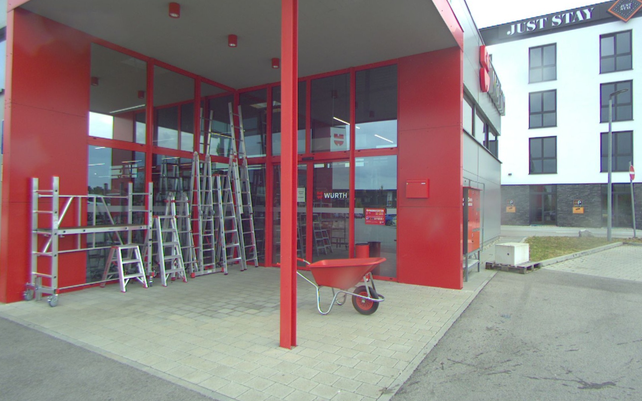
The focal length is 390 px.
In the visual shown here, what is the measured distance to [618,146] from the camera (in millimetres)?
26972

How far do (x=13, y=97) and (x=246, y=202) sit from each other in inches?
182

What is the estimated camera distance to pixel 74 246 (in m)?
5.97

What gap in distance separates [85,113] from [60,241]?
2.02 metres

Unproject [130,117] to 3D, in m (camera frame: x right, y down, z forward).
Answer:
(-5.62, -2.37, 11.38)

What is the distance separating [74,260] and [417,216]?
226 inches

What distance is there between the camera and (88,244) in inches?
244

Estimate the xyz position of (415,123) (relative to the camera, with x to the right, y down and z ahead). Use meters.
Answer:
(1.68, -1.32, 7.13)

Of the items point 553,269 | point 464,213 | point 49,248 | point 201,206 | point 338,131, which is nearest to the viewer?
point 49,248

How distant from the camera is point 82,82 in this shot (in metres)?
6.15

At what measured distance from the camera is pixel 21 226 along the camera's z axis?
5450 millimetres

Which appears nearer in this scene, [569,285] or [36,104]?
[36,104]

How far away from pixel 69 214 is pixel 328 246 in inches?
286

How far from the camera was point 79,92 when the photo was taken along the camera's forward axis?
6116 mm

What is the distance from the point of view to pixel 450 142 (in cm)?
685

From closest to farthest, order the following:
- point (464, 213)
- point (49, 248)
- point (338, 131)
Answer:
1. point (49, 248)
2. point (464, 213)
3. point (338, 131)

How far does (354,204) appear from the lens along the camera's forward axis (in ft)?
26.2

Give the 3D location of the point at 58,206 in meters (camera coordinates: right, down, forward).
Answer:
(-4.04, 0.09, 5.90)

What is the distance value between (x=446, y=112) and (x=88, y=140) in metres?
6.02

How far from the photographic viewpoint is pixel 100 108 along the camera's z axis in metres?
11.5

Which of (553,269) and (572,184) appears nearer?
(553,269)

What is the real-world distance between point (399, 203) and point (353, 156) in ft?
4.26
